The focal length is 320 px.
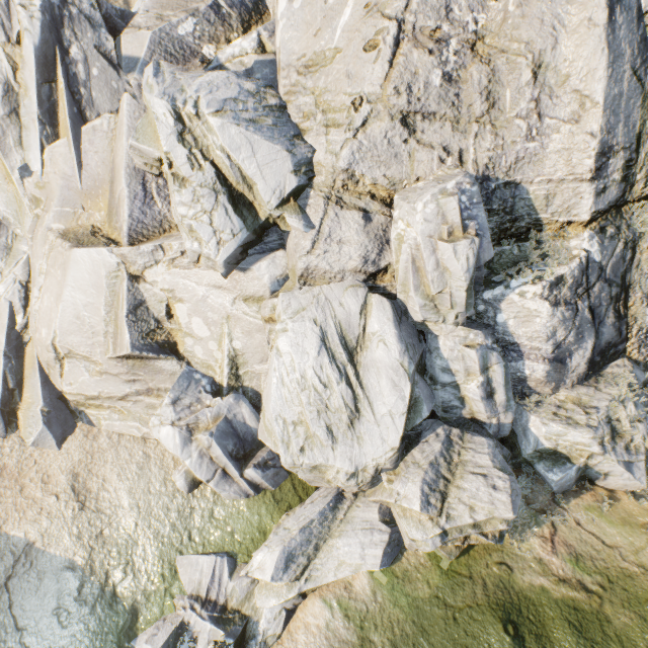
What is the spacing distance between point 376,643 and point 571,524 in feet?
21.2

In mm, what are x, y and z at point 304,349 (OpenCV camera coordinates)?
(-617, 807, 10125)

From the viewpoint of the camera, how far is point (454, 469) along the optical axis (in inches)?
362

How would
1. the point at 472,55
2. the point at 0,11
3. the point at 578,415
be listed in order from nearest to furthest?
the point at 472,55 < the point at 578,415 < the point at 0,11

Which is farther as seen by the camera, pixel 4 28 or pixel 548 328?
pixel 4 28

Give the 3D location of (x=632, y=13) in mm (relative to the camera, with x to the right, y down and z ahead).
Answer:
(7419, -7468, 7797)

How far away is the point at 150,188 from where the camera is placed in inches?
443

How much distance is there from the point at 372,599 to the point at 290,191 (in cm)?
1222

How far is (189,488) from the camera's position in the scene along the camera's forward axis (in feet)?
39.1

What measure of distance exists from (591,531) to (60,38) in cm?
2251

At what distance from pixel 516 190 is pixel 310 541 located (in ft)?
40.6

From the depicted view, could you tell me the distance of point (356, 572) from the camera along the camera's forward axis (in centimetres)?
966

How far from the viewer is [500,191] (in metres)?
9.41

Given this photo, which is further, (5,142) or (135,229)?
(5,142)

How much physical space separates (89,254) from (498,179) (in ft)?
45.2

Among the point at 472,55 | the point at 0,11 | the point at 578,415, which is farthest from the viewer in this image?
the point at 0,11

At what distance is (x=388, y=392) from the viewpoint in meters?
9.55

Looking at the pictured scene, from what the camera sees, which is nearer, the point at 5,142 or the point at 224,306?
the point at 224,306

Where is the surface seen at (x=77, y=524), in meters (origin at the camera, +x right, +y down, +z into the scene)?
(-8.91, 7.26, 11.70)

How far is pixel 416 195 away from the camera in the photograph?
8.85m

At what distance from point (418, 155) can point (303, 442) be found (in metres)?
9.23

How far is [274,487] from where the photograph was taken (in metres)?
11.7

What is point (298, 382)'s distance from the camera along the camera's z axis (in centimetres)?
1013
